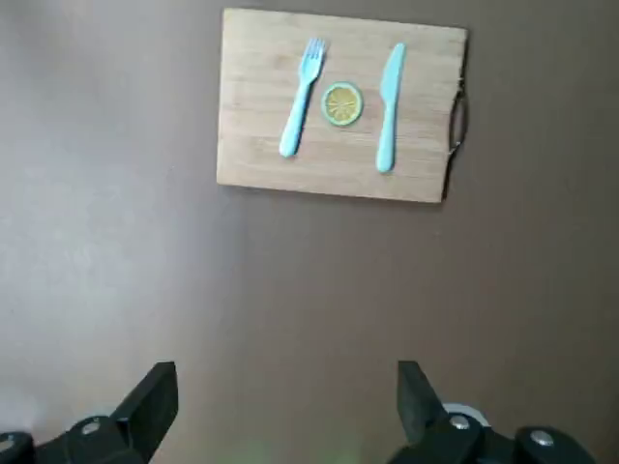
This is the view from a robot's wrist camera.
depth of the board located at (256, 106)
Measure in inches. around 20.5 in
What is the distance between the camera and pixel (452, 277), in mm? around 576 mm
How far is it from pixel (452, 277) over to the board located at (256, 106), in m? around 0.386 m
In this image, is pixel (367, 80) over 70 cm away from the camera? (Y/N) N
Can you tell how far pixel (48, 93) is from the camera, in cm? around 54.4 cm
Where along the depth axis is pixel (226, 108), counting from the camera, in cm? around 52.5 cm
